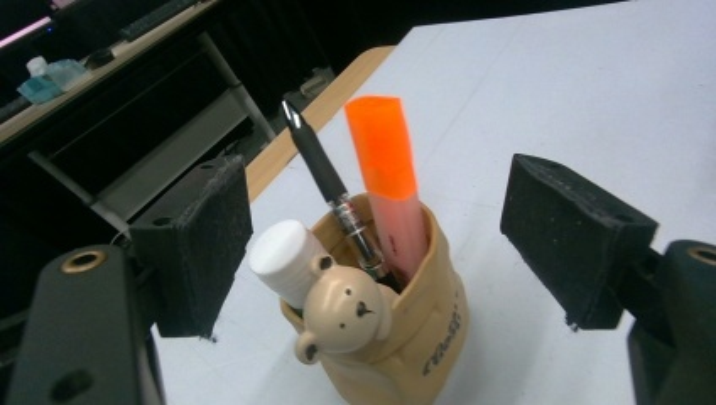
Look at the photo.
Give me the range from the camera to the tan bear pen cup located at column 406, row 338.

~141 mm.

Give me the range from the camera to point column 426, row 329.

~148 mm.

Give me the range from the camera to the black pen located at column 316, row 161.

~175 mm.

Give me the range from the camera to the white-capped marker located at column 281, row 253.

~130 mm.

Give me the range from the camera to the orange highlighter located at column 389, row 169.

~145 mm.

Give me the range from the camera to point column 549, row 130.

~275 mm.

